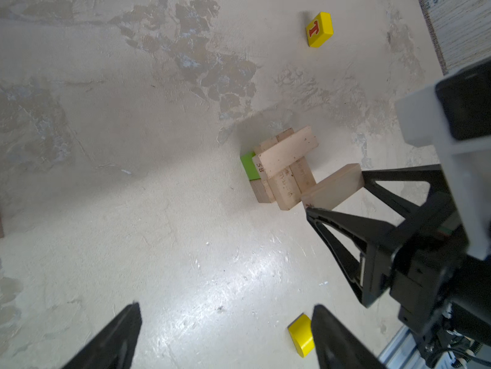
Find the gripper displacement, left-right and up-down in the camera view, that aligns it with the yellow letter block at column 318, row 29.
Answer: Right: 137 mm and up: 132 mm.
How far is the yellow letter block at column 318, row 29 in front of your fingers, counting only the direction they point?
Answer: 289 mm.
